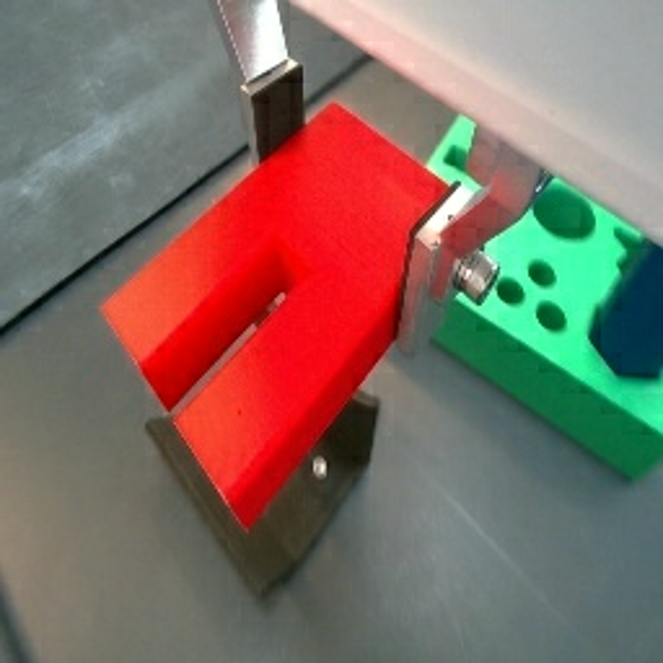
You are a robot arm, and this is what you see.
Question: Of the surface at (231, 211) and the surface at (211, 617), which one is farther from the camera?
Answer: The surface at (211, 617)

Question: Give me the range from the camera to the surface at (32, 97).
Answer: 36.2 cm

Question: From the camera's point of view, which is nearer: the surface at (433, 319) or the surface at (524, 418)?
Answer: The surface at (433, 319)

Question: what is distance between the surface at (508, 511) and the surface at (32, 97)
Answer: 47.6 cm

